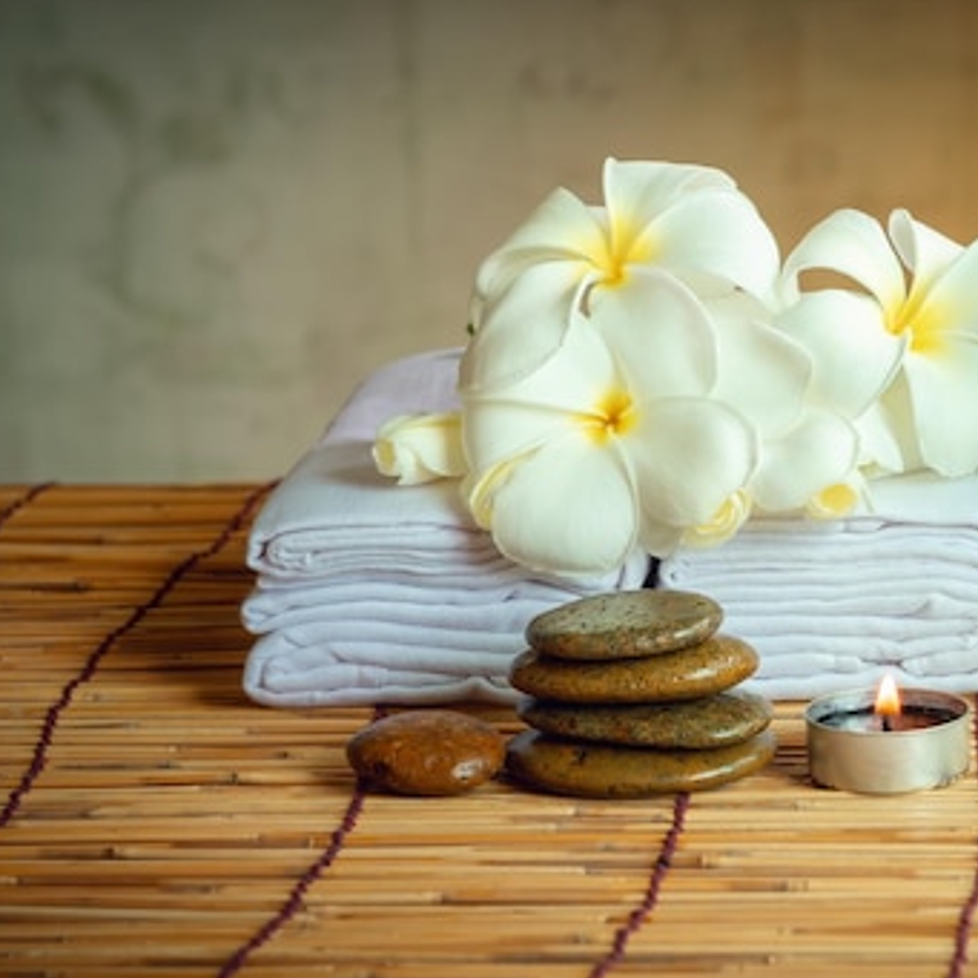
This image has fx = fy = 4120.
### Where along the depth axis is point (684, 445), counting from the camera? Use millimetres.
1005 mm.

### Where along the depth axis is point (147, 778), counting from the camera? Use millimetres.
991 mm.

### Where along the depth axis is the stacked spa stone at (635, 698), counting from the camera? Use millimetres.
963 mm.

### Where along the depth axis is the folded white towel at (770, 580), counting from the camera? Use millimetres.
1031 mm.

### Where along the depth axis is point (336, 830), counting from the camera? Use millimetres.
956 mm.

